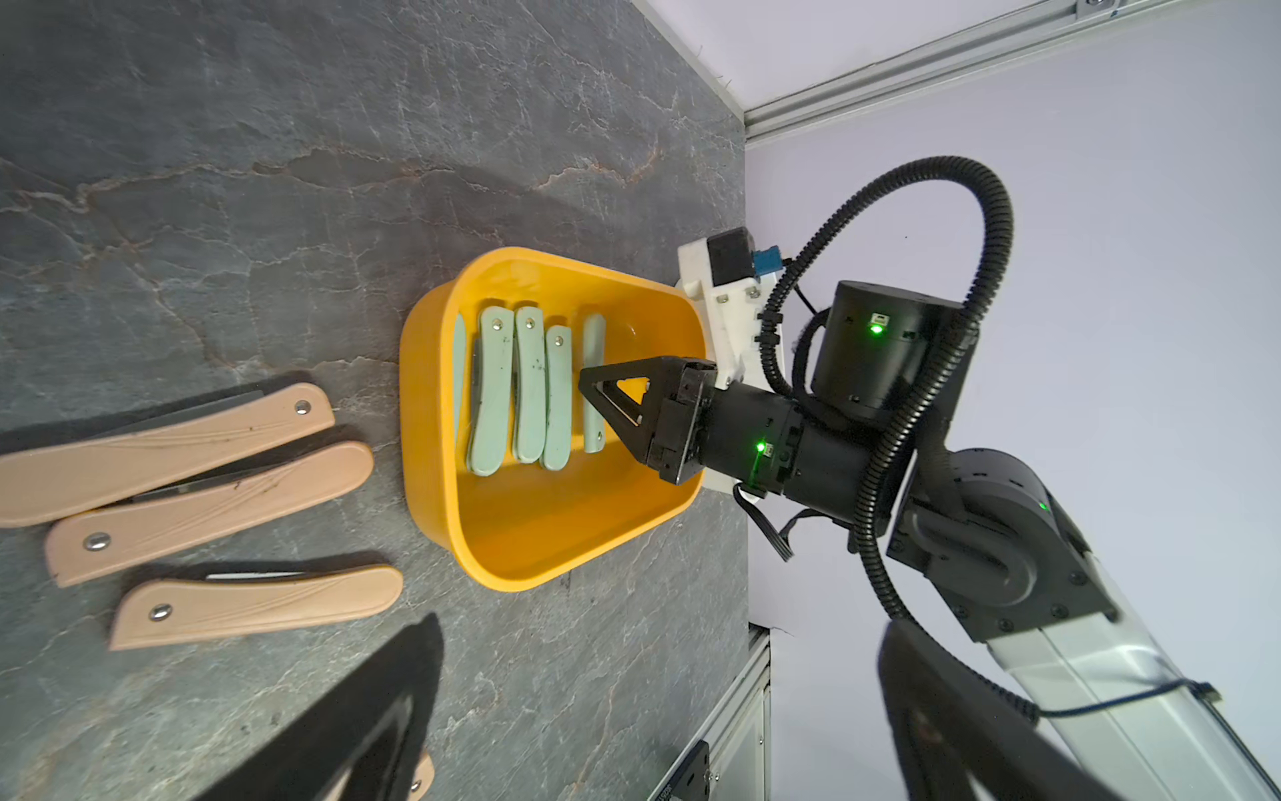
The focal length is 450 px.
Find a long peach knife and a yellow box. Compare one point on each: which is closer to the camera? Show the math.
Long peach knife: pixel (242, 502), depth: about 18.2 cm
Yellow box: pixel (522, 524), depth: about 28.8 cm
Depths: 18.2 < 28.8
Answer: long peach knife
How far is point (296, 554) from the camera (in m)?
0.206
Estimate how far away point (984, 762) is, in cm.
6.6
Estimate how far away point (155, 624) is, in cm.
16.4
